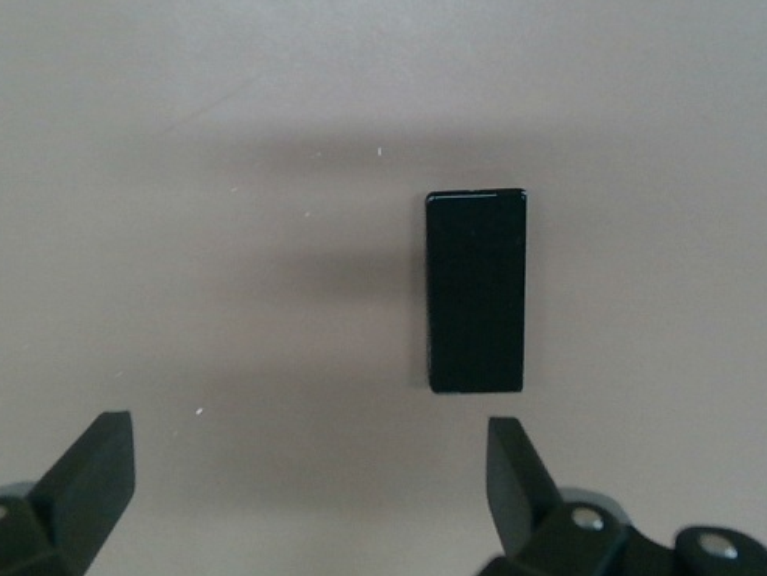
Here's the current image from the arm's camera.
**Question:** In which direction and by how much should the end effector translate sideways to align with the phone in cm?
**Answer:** 10.3 to the right

